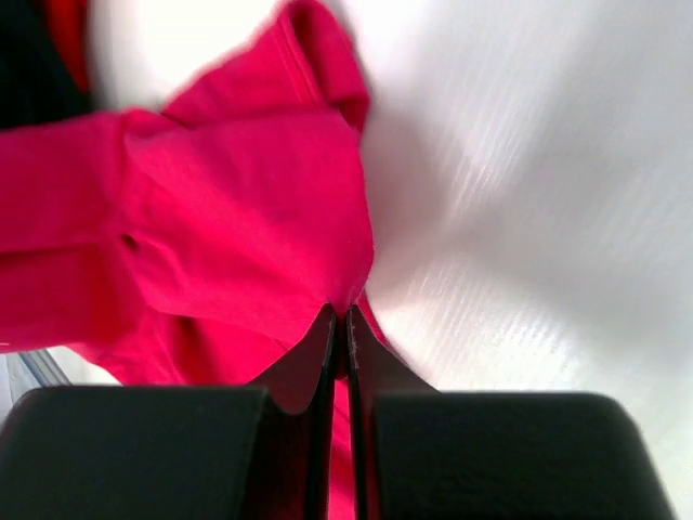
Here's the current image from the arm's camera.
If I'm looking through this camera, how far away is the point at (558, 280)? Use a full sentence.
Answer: The point at (558, 280) has a depth from the camera of 15.3cm.
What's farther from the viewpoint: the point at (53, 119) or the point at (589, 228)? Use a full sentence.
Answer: Of the pair the point at (53, 119) and the point at (589, 228), the one farther out is the point at (53, 119).
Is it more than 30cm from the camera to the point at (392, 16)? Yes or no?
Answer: No
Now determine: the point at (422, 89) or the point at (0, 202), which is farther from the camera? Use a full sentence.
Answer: Of the point at (422, 89) and the point at (0, 202), the one farther from the camera is the point at (0, 202).
